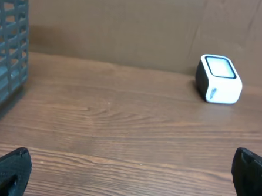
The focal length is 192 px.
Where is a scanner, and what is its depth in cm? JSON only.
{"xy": [219, 79], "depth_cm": 46.6}
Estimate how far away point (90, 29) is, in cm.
58.8
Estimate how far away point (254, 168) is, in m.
0.076
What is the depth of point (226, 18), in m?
0.538
